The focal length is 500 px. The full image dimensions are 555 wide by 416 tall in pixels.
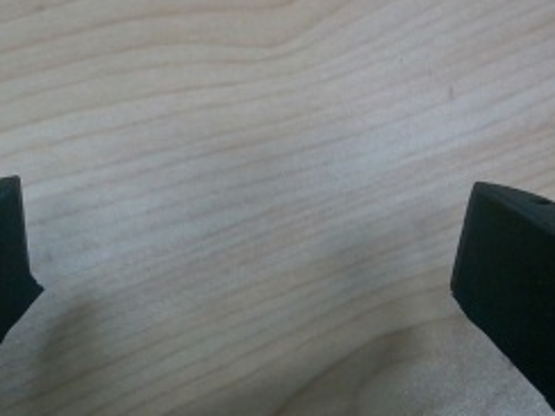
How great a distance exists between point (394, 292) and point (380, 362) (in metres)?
0.016

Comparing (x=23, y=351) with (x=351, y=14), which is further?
(x=351, y=14)

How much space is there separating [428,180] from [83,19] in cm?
10.9

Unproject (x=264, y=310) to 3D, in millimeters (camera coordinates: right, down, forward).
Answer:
(-3, 23, 113)

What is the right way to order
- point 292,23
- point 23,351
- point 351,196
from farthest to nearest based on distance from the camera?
point 292,23 → point 351,196 → point 23,351

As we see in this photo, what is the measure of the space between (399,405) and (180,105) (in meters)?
0.089

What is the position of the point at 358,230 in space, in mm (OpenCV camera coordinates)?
(19, 5, 124)

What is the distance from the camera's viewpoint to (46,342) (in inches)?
4.07

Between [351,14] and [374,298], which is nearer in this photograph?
[374,298]

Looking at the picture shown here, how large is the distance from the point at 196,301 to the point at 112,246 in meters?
0.024

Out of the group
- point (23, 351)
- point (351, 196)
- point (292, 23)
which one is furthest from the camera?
point (292, 23)

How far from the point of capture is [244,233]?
0.120 m

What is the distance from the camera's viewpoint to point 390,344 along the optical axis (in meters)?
0.114

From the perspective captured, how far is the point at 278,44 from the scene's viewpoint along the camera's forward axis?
14.5 centimetres

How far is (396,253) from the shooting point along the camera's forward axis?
12.3cm

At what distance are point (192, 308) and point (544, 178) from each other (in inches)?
3.75

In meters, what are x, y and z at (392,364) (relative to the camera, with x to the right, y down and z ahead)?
(0.024, 0.034, 0.112)

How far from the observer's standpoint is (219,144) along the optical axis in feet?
0.423

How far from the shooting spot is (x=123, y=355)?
10.5cm

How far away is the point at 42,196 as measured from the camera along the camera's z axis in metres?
0.116

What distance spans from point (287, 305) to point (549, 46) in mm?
112

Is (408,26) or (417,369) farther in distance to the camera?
(408,26)

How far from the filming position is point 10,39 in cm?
13.4
